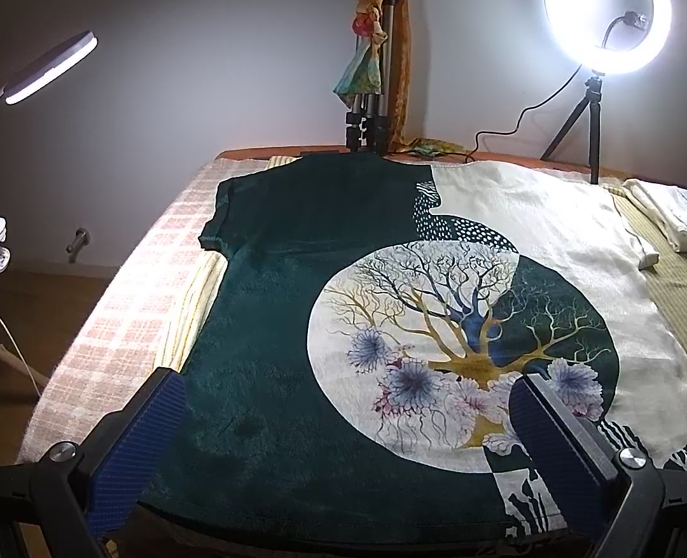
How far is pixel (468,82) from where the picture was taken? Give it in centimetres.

59.8 cm

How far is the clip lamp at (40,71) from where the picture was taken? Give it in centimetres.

19.9 cm

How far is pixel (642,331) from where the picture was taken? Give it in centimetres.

30.9 cm

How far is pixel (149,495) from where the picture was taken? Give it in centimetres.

20.5 cm

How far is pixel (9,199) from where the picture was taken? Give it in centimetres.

81.0 cm

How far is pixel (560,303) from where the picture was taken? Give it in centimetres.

34.7 cm

